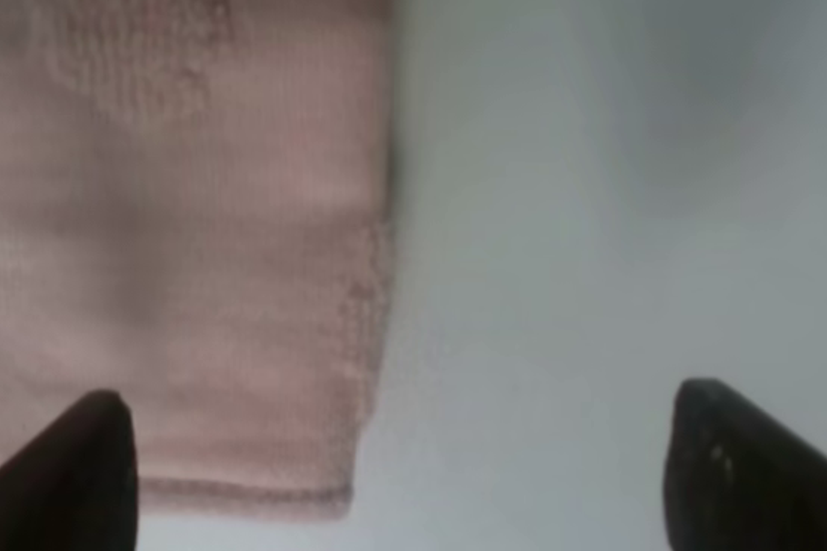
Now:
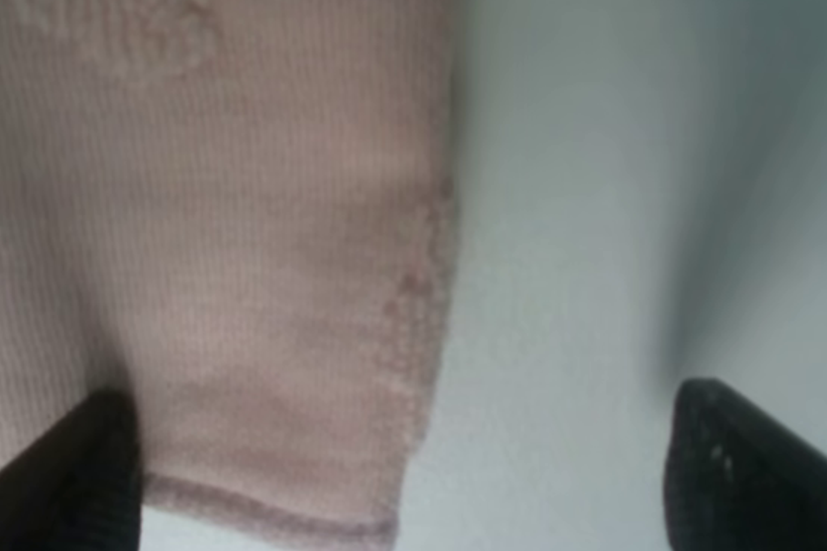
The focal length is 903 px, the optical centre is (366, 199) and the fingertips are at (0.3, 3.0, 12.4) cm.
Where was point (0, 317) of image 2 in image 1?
[16, 320]
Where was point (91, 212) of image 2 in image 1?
[98, 232]
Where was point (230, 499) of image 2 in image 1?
[212, 486]
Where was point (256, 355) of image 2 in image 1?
[228, 357]
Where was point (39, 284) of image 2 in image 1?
[50, 293]
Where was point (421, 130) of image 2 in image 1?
[363, 168]
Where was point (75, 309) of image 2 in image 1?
[79, 317]
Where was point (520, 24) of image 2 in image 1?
[443, 87]
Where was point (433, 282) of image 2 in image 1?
[375, 288]
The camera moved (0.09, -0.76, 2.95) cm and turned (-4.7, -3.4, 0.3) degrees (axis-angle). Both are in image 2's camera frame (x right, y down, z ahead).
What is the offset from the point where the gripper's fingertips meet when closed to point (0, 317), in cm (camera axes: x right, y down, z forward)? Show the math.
Same point in image 1: (16, 320)
Lens distortion: small
With the camera's turn undone = (16, 320) rotated by (4.7, 3.4, -0.3) degrees = (79, 245)
Disparity in x = 79 - 0 = 79 px
Pixels from centre = 79 - 366 = -287 px
Depth = (focal length * move right - pixels from centre * move ahead) / disparity = (903 * 0.09 - (-287) * 2.95) / 79 = (81.27 - (-846.65)) / 79 = 927.92 / 79 = 11.7 cm
Right of the camera = (x - centre x) * depth / focal length = (0 - 366) * 11.7 / 903 = -4.7 cm
Down from the camera = (y - centre y) * depth / focal length = (317 - 199) * 11.7 / 903 = 1.5 cm
From the fingertips = (right, down, depth) - fingertips = (-4.7, 1.5, 11.7) - (0.3, 3.0, 12.4) = (-5.0, -1.5, -0.7) cm
Would closing now pinch that exact spot? no
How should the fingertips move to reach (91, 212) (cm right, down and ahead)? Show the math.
Same point in image 1: (98, 232)
Lens distortion: small
With the camera's turn undone = (98, 232) rotated by (4.7, 3.4, -0.3) degrees = (155, 159)
Disparity in x = 155 - 91 = 64 px
Pixels from centre = 155 - 366 = -211 px
Depth = (focal length * move right - pixels from centre * move ahead) / disparity = (903 * 0.09 - (-211) * 2.95) / 64 = (81.27 - (-622.45)) / 64 = 703.72 / 64 = 11.0 cm
Right of the camera = (x - centre x) * depth / focal length = (91 - 366) * 11.0 / 903 = -3.3 cm
Down from the camera = (y - centre y) * depth / focal length = (212 - 199) * 11.0 / 903 = 0.2 cm
From the fingertips = (right, down, depth) - fingertips = (-3.3, 0.2, 11.0) - (0.3, 3.0, 12.4) = (-3.6, -2.8, -1.4) cm
Would closing now pinch that exact spot? no
